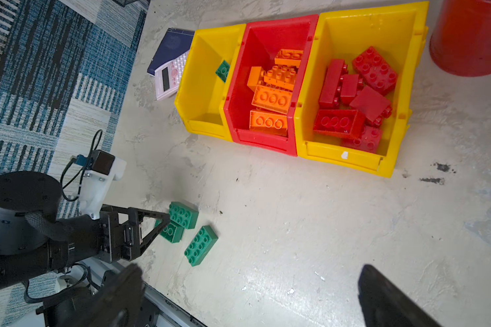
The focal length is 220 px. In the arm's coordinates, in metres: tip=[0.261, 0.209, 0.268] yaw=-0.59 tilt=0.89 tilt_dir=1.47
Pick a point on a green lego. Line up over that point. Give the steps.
Green lego: pixel (195, 252)
Going straight down, the gripper lands at: (341, 241)
Offset right in the image ~ -0.246 m
Offset up in the image ~ -0.023 m
Image right, in the arm's axes = (cos(yaw), sin(yaw)) = (cos(-0.59), sin(-0.59)) = (0.831, -0.556)
Image up, in the arm's axes = (-sin(yaw), cos(yaw)) = (0.556, 0.831)
Move = offset right * image right + offset up * image up = -0.246 * (0.831, -0.556) + (-0.023) * (0.556, 0.831) = (-0.217, 0.118) m
Goal = tip + move = (0.261, 0.209) + (-0.217, 0.118) = (0.044, 0.327) m
Length of the move = sqrt((-0.217)**2 + 0.118**2) = 0.247 m
Already lined up (within 0.02 m)? 0.247 >= 0.02, so no
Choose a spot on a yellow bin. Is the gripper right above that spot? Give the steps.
Yellow bin: pixel (390, 28)
Going straight down, the gripper lands at: (341, 241)
Offset right in the image ~ 0.095 m
Offset up in the image ~ 0.239 m
Image right, in the arm's axes = (cos(yaw), sin(yaw)) = (cos(-0.59), sin(-0.59)) = (0.831, -0.556)
Image up, in the arm's axes = (-sin(yaw), cos(yaw)) = (0.556, 0.831)
Move = offset right * image right + offset up * image up = 0.095 * (0.831, -0.556) + 0.239 * (0.556, 0.831) = (0.212, 0.146) m
Goal = tip + move = (0.261, 0.209) + (0.212, 0.146) = (0.473, 0.355) m
Length of the move = sqrt(0.212**2 + 0.146**2) = 0.257 m
Lined up (within 0.02 m)? 0.257 >= 0.02, so no
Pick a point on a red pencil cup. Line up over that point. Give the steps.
Red pencil cup: pixel (484, 33)
Going straight down, the gripper lands at: (341, 241)
Offset right in the image ~ 0.163 m
Offset up in the image ~ 0.184 m
Image right, in the arm's axes = (cos(yaw), sin(yaw)) = (cos(-0.59), sin(-0.59)) = (0.831, -0.556)
Image up, in the arm's axes = (-sin(yaw), cos(yaw)) = (0.556, 0.831)
Move = offset right * image right + offset up * image up = 0.163 * (0.831, -0.556) + 0.184 * (0.556, 0.831) = (0.238, 0.062) m
Goal = tip + move = (0.261, 0.209) + (0.238, 0.062) = (0.499, 0.271) m
Length of the move = sqrt(0.238**2 + 0.062**2) = 0.246 m
Already lined up (within 0.02 m)? 0.246 >= 0.02, so no
